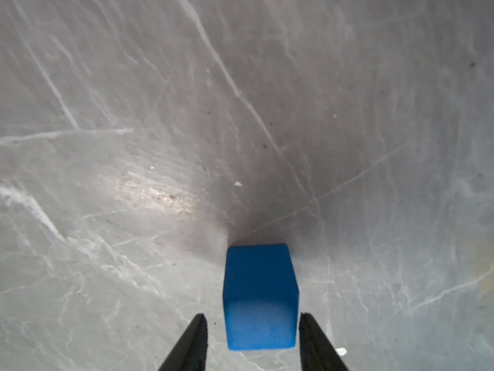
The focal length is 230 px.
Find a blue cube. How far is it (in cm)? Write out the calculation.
Pixel: (259, 290)
Endpoints: (223, 299), (298, 295)
Apparent size = √((298 - 223)² + (299 - 295)²) = 75 px
True size ≈ 2.9 cm
Depth = focal length × true size / apparent size = 230 × 2.9 / 75 = 8.9 cm
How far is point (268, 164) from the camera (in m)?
0.096
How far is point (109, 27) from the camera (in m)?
0.075
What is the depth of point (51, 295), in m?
0.121
